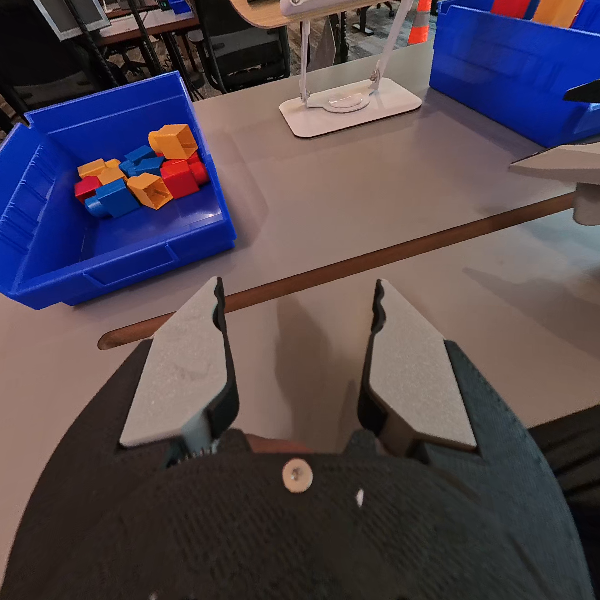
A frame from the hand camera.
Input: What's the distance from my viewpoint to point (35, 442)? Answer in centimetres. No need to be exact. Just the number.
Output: 20
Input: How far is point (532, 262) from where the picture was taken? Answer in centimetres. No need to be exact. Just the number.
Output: 23
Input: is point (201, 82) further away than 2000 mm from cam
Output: yes
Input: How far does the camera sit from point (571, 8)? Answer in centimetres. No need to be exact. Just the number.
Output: 30
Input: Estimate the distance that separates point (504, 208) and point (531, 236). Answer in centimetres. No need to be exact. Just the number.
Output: 4
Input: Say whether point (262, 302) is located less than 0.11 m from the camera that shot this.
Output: no
